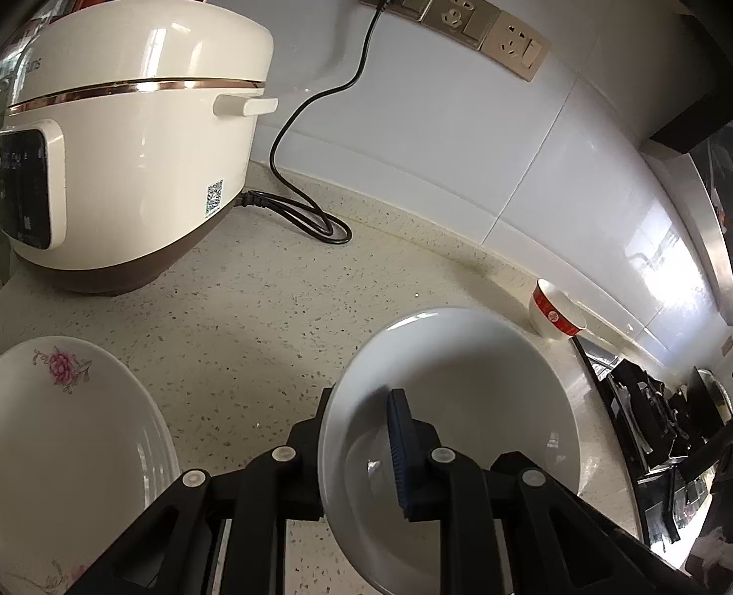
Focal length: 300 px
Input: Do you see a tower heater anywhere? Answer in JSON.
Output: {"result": false}
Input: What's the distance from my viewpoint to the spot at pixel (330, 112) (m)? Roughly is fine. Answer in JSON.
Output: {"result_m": 0.35}
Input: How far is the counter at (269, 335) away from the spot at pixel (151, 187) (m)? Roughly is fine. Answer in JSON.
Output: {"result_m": 0.14}
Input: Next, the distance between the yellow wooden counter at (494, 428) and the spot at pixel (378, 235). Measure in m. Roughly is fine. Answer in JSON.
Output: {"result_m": null}
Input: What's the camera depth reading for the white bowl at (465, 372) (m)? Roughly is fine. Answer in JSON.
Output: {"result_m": 0.14}
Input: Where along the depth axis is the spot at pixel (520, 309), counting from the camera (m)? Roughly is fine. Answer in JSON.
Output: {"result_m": 0.45}
